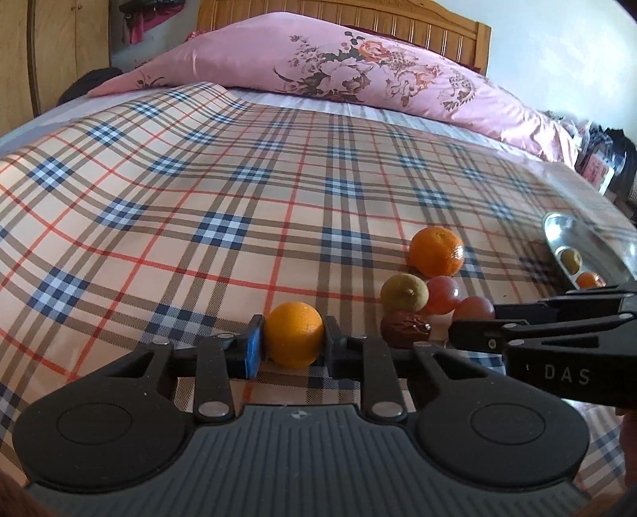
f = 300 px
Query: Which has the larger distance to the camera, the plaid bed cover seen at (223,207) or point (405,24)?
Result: point (405,24)
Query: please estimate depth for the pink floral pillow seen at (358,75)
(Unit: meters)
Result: 0.643
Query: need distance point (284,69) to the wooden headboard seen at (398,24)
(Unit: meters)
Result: 1.403
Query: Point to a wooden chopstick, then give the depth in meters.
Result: no wooden chopstick visible
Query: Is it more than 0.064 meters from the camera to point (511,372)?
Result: yes
